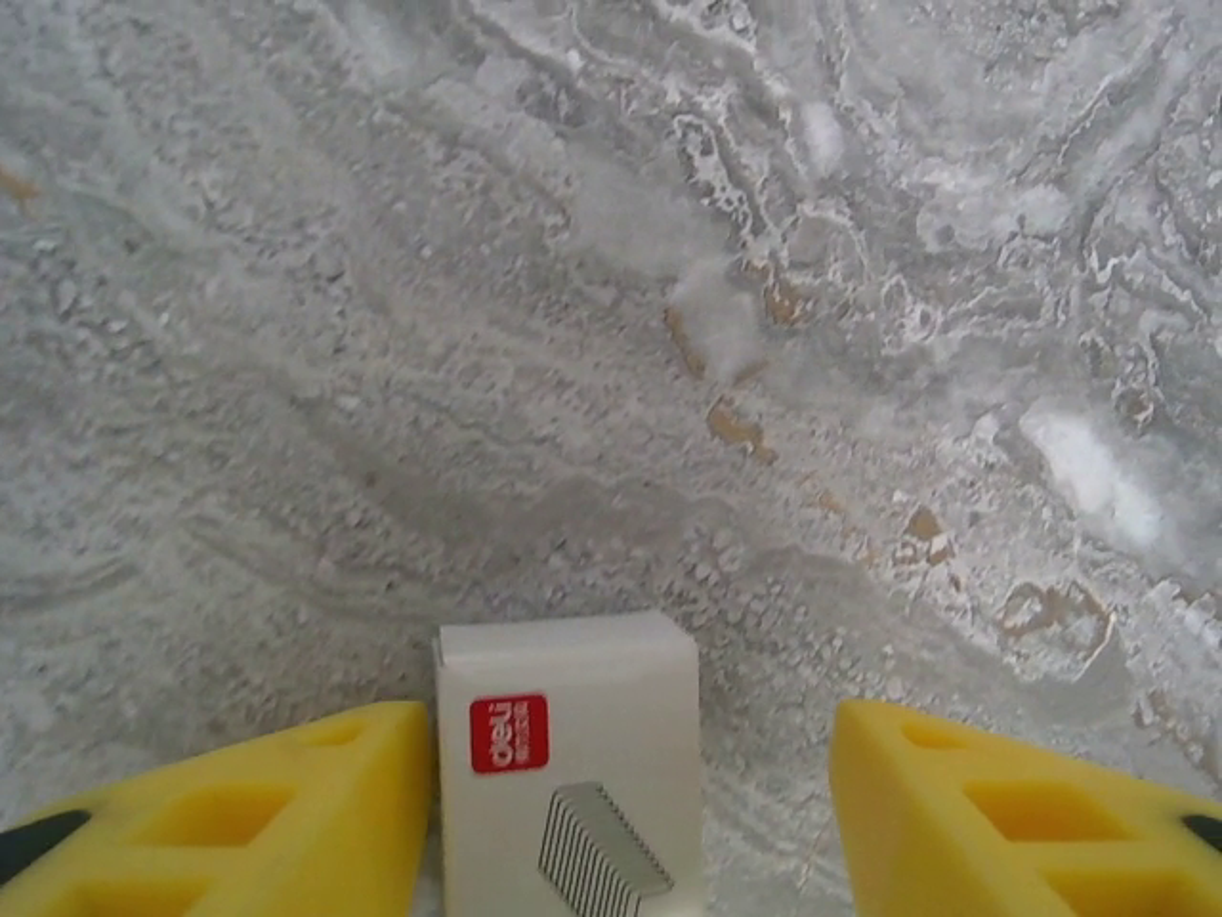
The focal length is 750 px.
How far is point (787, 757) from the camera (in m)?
0.11
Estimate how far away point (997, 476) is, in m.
0.12
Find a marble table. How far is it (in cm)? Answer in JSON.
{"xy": [762, 287], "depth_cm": 10.8}
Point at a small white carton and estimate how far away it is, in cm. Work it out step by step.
Position in the image: (566, 765)
Edge pixels: (439, 770), (698, 763)
Span in pixels = √((698 - 439)² + (770 - 763)²) = 259 px
Physical span ≈ 3.0 cm
Distance = focal length × physical span / span in pixels = 750 × 3.0 / 259 = 8.7 cm
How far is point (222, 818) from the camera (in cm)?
7.2
